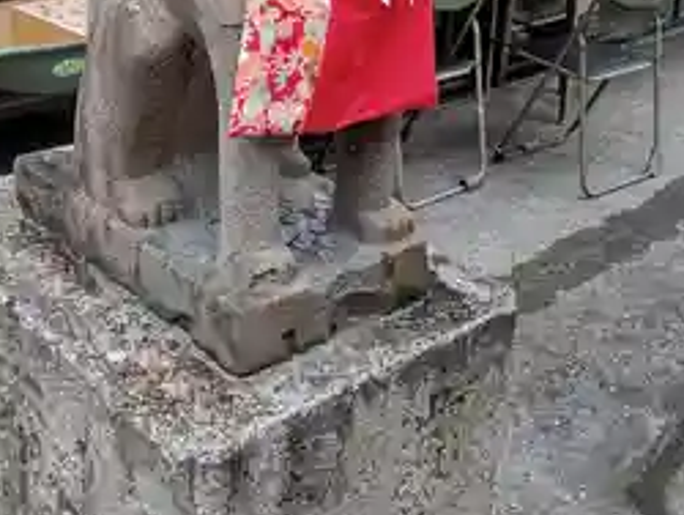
[request] Please report the distance between the lens and the carved stone base @ (198, 283). A rough figure will do.
[reply] 1.7 m
